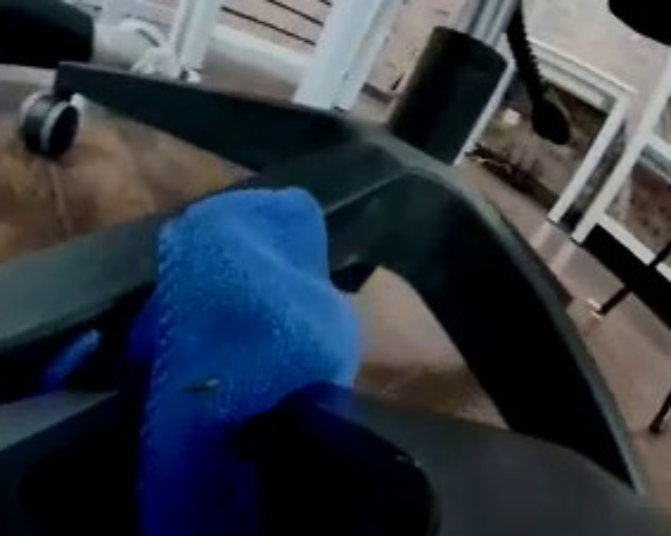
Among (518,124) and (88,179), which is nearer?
(88,179)

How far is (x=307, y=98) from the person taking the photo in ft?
1.977

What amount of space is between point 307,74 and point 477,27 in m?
0.476

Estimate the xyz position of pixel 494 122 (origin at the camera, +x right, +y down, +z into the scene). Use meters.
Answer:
(1.154, -0.948, 2.440)

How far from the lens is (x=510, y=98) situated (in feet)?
7.688

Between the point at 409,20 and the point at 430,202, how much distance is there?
318.8cm

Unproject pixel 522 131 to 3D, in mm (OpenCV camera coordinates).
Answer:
(1297, -836, 2337)

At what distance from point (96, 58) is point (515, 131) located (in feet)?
8.586

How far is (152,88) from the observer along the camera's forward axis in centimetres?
22.9

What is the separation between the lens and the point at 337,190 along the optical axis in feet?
0.483

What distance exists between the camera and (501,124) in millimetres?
2416

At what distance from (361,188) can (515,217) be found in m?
1.346

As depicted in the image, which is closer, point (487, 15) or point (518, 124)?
point (487, 15)

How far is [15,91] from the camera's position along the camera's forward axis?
0.323 m

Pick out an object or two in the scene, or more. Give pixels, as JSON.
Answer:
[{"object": "blue cloth", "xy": [233, 311]}]

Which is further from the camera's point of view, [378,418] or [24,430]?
[378,418]

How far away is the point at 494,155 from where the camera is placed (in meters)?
2.473

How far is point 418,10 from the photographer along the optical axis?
2567mm
